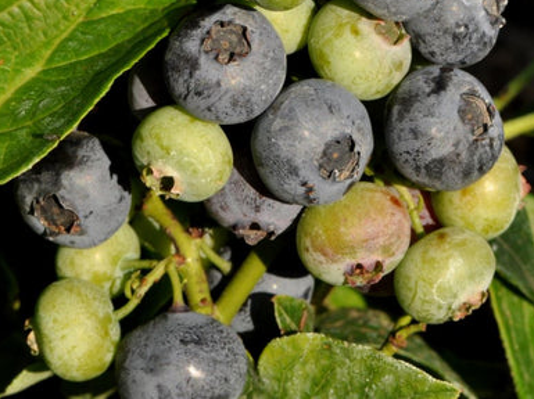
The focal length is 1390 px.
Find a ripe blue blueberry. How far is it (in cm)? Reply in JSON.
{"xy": [182, 359], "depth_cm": 15.9}
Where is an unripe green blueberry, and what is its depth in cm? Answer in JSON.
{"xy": [354, 236], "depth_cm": 16.3}
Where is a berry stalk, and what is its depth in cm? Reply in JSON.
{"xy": [186, 252], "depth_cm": 17.1}
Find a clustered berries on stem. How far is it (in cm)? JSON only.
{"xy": [296, 111], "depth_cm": 15.8}
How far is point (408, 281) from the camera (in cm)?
16.9
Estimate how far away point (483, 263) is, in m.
0.168
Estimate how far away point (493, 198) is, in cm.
17.2
